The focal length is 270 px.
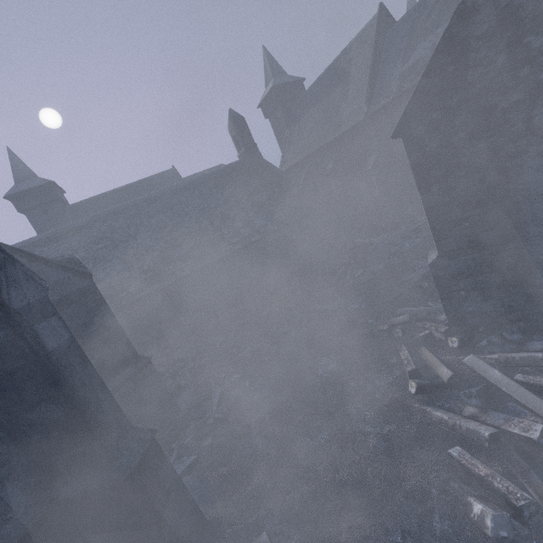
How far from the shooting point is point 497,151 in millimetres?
4336

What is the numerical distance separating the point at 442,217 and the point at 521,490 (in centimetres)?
400

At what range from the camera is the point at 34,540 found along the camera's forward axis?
3.22 meters

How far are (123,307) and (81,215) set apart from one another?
20.4 meters

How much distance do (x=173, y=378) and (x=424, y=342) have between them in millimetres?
8007

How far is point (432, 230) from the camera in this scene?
16.9ft

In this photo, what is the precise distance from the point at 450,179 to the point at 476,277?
192cm

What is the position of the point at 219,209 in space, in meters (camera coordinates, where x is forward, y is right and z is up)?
(19.80, -3.80, 4.49)

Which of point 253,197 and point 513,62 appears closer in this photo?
point 513,62

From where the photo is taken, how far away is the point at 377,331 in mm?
7109

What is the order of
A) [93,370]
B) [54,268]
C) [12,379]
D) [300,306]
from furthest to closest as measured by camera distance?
1. [300,306]
2. [54,268]
3. [93,370]
4. [12,379]

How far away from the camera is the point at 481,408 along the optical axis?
419 centimetres

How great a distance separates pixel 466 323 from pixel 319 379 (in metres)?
3.36

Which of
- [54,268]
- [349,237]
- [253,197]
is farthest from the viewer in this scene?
[253,197]

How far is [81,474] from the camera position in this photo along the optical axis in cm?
347

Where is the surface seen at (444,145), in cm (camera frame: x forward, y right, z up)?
(459, 292, 213)

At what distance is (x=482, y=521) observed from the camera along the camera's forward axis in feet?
10.2

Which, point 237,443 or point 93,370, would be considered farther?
point 237,443

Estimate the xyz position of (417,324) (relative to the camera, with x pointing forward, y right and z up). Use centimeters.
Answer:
(693, 374, -135)

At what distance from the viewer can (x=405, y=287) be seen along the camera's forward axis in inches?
351

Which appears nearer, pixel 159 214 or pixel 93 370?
pixel 93 370

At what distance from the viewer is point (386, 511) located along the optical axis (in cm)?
363

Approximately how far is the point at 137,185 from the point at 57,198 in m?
7.87
